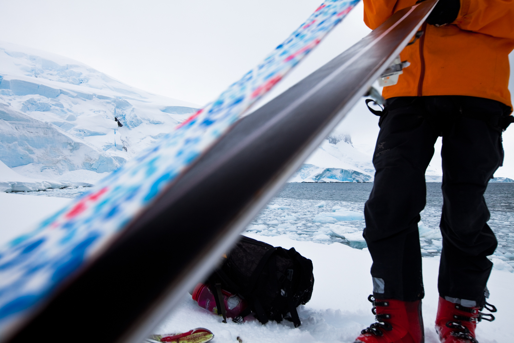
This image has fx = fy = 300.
Operator: I need to know if the black backpack located at x=265, y=280 is closer than 300 cm to the camera.
Robot: Yes.
Operator: I want to know how far the jacket zipper located at x=422, y=59 is from the backpack strap located at x=218, y=295. (in cm) Tell me briefly.
Robot: It's about 127.5 cm.
Operator: Which would the camera see as farther away: the black ski pant located at x=457, y=189 or point x=270, y=282? Tell me briefly.
Robot: The more distant is point x=270, y=282.
Operator: Between the black ski pant located at x=457, y=189 and the black backpack located at x=265, y=280, how far is it, in cm? Tell me briefly.
Robot: 87.6 cm or so.
Operator: How far is the jacket zipper located at x=422, y=59 from me, looking through this camera, in cm? Tell me briefly.
Robot: The depth is 113.9 cm.
Operator: What distance is point x=384, y=279 from the camera at, in cm? Tell me briefly.
Robot: The camera is 102.3 cm from point x=384, y=279.
Operator: Does the gap between the lens and point x=414, y=85 exceed 300 cm?
Robot: No.
Operator: Need depth of the backpack strap located at x=218, y=295 from the camera. (in cm) Tell me briefly.
Robot: Looks like 130.3 cm.
